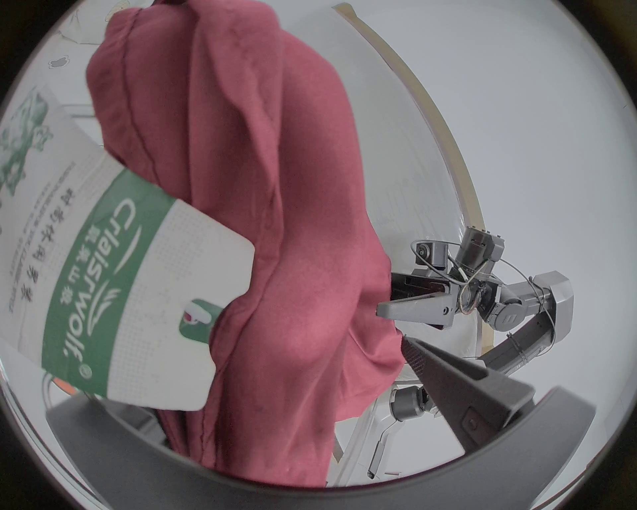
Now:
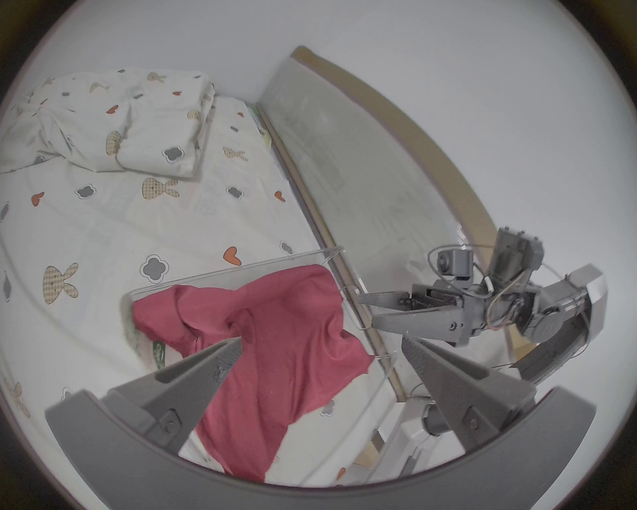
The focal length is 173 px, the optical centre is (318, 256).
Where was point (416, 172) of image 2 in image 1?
[439, 155]
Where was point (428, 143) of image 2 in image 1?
[451, 135]
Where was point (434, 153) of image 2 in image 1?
[454, 147]
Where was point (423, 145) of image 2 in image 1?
[447, 135]
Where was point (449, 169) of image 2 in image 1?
[463, 166]
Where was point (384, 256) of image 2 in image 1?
[383, 227]
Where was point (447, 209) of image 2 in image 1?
[458, 200]
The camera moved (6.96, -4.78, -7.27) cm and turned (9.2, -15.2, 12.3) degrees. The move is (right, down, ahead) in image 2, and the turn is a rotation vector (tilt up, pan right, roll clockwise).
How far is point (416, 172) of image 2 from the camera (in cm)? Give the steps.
Same point in image 1: (439, 155)
Lens distortion: too large to triangulate
Depth by eye ≈ 33.5 cm
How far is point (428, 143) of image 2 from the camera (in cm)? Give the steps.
Same point in image 1: (451, 135)
Lens distortion: too large to triangulate
Depth by eye ≈ 36.2 cm
